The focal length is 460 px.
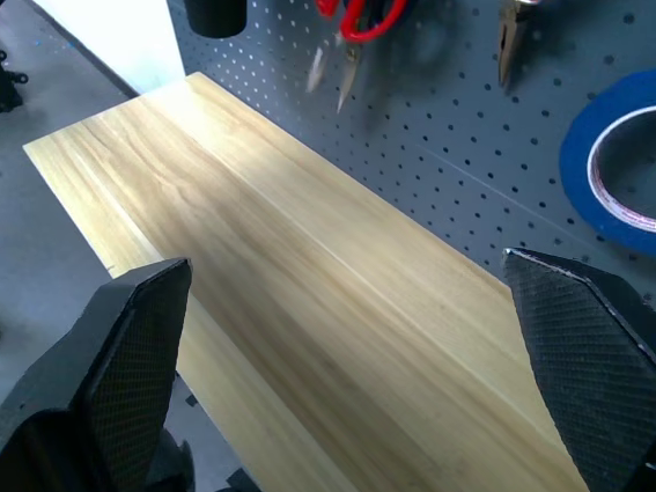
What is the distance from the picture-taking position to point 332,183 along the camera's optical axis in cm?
56.0

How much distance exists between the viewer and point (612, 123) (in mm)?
270

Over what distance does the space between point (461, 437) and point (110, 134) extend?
1.930ft

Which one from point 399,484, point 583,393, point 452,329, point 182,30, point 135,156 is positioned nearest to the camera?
point 583,393

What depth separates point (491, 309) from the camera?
17.26 inches

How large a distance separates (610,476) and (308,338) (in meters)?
0.360

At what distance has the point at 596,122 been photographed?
28.0cm

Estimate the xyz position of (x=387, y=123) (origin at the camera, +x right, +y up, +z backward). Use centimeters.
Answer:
(6.2, 13.0, -48.4)

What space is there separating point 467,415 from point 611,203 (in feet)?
0.631

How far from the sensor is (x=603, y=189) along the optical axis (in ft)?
0.997

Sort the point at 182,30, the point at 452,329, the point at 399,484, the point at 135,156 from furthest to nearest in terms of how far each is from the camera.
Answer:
1. the point at 182,30
2. the point at 135,156
3. the point at 452,329
4. the point at 399,484

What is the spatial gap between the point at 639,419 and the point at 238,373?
0.368 metres

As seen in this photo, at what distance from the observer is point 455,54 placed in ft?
1.182

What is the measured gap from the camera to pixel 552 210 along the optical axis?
38.5cm

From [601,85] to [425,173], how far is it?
0.206 meters

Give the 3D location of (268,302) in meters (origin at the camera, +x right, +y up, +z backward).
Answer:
(-0.058, -0.056, -0.449)

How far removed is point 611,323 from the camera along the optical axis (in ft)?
0.231

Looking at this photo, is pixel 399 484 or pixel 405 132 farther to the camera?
pixel 405 132

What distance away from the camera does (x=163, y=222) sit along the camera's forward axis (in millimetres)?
523

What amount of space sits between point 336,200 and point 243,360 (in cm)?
22.2

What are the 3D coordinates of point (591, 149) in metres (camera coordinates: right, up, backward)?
(0.162, 0.059, -0.285)

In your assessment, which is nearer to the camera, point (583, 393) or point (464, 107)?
point (583, 393)

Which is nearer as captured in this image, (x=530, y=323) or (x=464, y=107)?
(x=530, y=323)
